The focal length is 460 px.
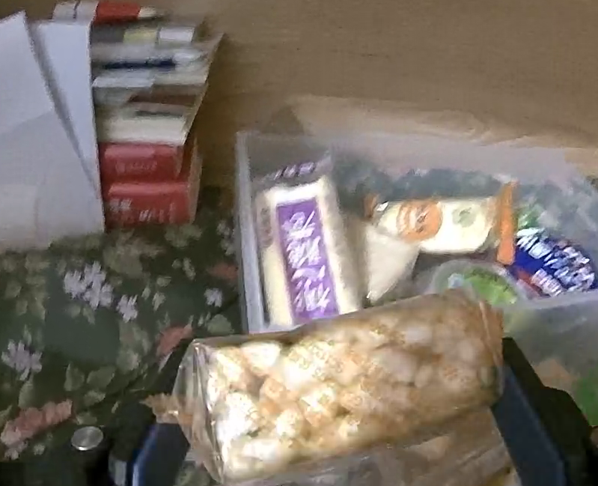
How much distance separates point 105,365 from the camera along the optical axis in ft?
0.73

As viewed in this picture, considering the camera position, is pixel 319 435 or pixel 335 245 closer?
pixel 319 435

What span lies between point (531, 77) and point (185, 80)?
31.1cm

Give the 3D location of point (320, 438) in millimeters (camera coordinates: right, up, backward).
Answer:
(4, -41, -90)

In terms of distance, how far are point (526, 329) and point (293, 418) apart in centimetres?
15.6

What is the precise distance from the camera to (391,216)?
29.0cm

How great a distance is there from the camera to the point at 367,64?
35.3 cm

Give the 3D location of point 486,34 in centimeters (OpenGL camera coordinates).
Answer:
(15.6, 17.7, -33.9)

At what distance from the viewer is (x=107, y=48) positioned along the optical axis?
0.24 metres

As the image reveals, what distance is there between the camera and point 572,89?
37.6 centimetres

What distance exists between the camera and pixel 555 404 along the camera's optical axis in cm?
7.7

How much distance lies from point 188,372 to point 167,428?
1.4 centimetres

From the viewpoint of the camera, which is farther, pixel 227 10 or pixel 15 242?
pixel 227 10

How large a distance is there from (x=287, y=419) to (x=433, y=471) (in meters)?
0.09

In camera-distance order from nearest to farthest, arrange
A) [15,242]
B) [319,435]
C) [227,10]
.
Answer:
1. [319,435]
2. [15,242]
3. [227,10]

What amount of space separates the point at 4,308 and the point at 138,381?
3.42 inches

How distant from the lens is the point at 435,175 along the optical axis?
342 mm

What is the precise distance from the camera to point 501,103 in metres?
0.38

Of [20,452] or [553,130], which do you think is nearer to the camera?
[20,452]

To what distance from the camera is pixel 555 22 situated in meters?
0.33

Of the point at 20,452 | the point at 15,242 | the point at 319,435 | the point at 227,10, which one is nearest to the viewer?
the point at 319,435

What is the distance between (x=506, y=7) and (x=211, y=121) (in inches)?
10.58

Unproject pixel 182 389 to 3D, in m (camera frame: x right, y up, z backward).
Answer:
(-0.025, -0.031, -0.092)
